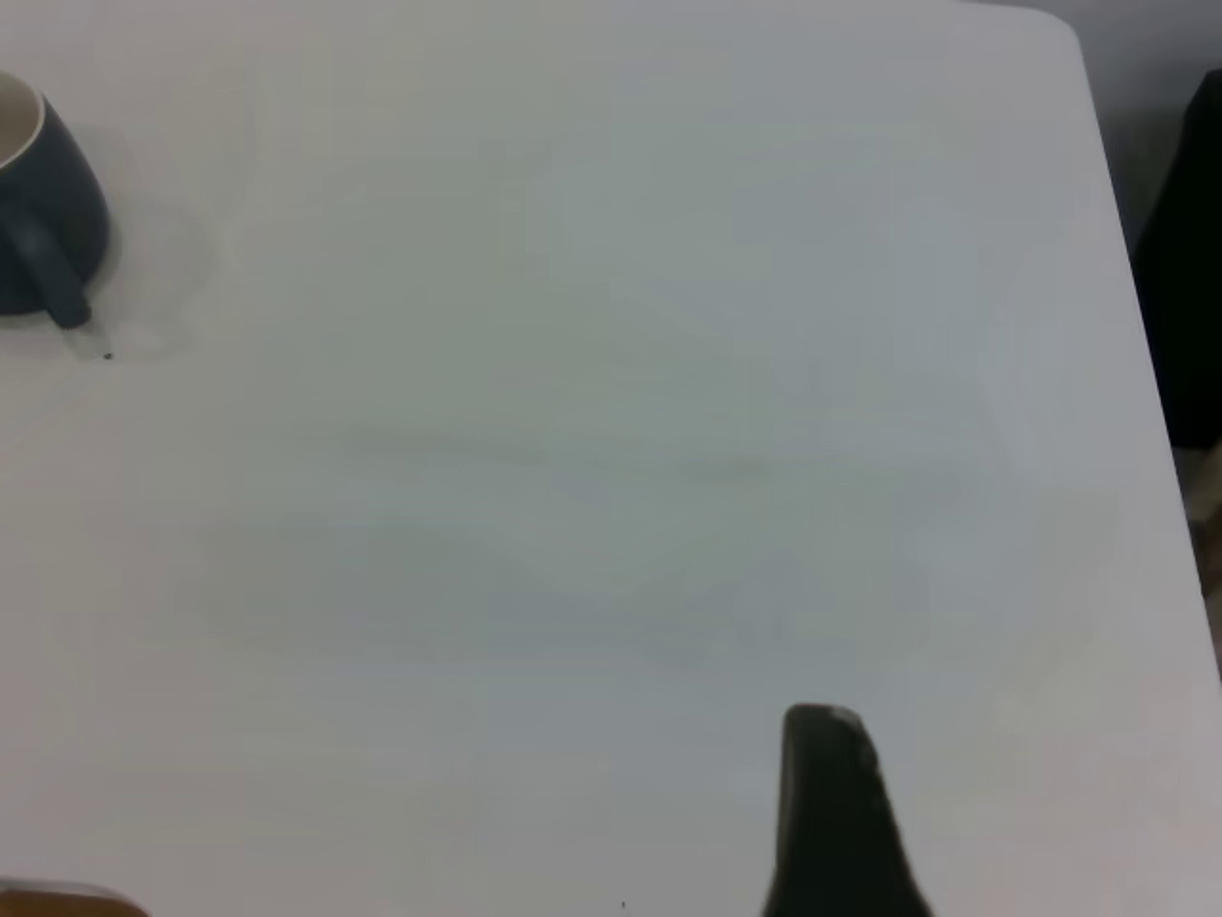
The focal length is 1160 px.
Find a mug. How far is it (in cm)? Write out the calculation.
Position in the image: (52, 209)
Endpoints: (54, 111), (54, 319)
Size in pixels = 319 − 111 = 208 px
True size ≈ 9.3 cm
Distance = focal length × true size ÷ size in pixels = 1160 × 9.3 ÷ 208 = 51.9 cm
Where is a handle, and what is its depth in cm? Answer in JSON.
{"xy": [58, 285], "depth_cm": 52.6}
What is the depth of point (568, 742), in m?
0.466
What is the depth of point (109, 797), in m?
0.447
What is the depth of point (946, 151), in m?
0.651
